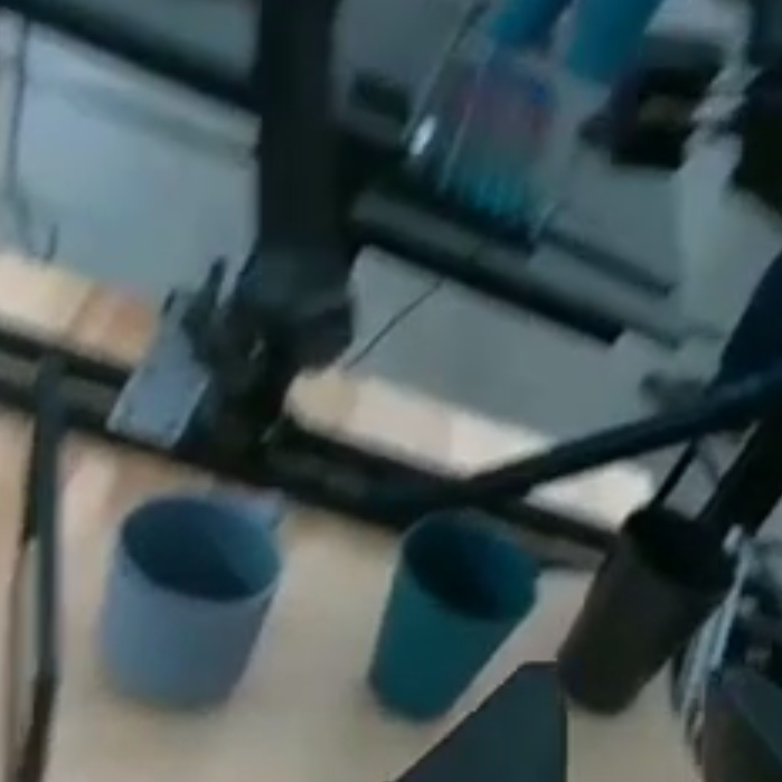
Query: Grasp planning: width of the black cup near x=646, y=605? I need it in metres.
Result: Maybe 0.065 m.
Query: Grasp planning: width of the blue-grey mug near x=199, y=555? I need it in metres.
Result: Maybe 0.077 m.
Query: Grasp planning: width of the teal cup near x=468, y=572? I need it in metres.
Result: Maybe 0.068 m.
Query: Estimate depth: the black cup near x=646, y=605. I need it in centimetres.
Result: It's 64.7 cm away.
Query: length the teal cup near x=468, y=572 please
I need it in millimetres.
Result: Roughly 119 mm at its longest.
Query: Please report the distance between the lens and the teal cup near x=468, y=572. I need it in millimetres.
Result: It's roughly 640 mm from the lens.
